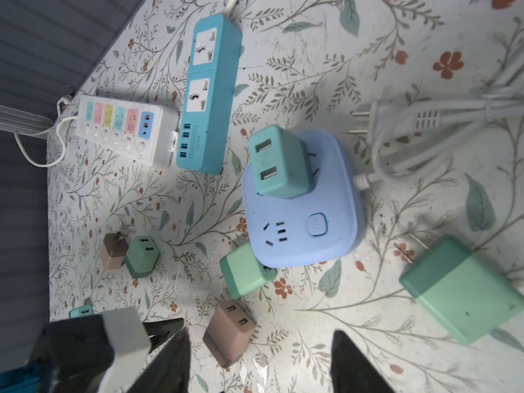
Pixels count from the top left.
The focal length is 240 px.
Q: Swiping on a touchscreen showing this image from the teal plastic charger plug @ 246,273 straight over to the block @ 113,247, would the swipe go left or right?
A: left
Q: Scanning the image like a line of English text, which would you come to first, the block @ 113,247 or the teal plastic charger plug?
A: the block
